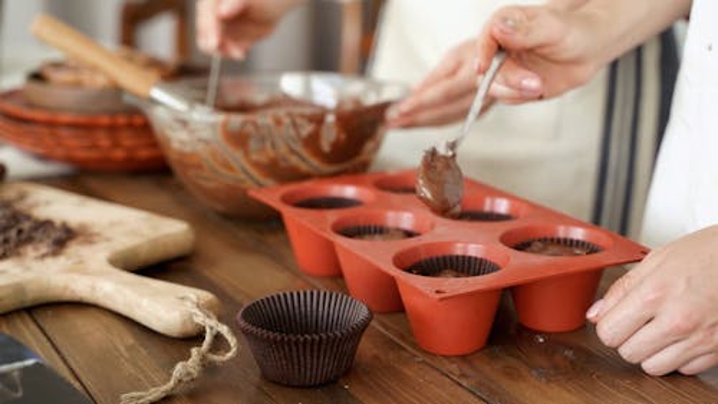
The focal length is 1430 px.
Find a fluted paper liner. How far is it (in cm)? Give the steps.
Location: (305, 335)
Edge pixels: (247, 340), (365, 328)
Size in the image = √((365 - 247)² + (340 - 328)²) = 119 px
True size ≈ 6.9 cm
Depth = focal length × true size / size in the image = 1430 × 6.9 / 119 = 82.9 cm
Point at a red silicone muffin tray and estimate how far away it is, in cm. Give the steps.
Location: (445, 255)
Edge pixels: (250, 194), (641, 258)
Size in the image = √((641 - 250)² + (258 - 194)²) = 396 px
True size ≈ 25.5 cm
Depth = focal length × true size / size in the image = 1430 × 25.5 / 396 = 92.1 cm
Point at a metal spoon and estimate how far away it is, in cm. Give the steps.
Location: (444, 160)
Edge pixels: (430, 207), (499, 51)
Size in the image = √((499 - 430)² + (207 - 51)²) = 171 px
True size ≈ 11.5 cm
Depth = focal length × true size / size in the image = 1430 × 11.5 / 171 = 96.2 cm
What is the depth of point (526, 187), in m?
1.39
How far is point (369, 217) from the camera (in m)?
0.99
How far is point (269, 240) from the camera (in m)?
1.08
